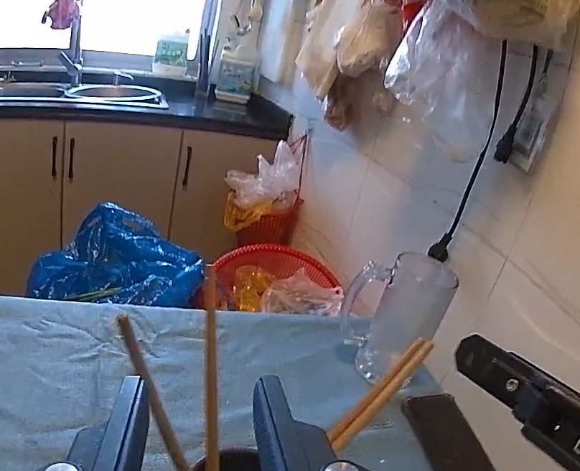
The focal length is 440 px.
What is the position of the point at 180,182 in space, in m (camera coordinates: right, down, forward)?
(-0.348, -0.175, 1.387)

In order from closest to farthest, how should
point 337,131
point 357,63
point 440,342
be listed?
point 440,342 < point 357,63 < point 337,131

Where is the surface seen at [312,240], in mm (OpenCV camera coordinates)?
(63, 14, 1231)

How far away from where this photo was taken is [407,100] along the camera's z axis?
657 millimetres

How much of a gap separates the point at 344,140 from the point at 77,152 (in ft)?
2.598

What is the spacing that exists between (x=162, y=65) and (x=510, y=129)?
1525 mm

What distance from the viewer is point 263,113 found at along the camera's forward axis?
64.34 inches

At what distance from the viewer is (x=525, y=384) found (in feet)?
0.496

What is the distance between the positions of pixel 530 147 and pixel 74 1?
1499 mm

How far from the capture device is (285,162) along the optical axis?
1213 mm

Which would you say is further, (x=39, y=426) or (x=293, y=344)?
(x=293, y=344)

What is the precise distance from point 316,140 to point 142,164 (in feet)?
1.782

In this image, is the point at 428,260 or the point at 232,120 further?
the point at 232,120

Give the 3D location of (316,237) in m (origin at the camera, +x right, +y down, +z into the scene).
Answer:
(0.074, 0.004, 1.204)

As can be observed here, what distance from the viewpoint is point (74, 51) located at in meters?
1.510

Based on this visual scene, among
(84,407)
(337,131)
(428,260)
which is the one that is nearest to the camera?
(84,407)

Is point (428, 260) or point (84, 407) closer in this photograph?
point (84, 407)

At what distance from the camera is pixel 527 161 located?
1.886ft

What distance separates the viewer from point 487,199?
65.8 cm

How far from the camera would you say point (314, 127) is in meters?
1.268

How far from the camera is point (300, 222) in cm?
131.4

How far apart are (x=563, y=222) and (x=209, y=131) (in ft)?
3.550

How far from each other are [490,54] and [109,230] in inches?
30.52
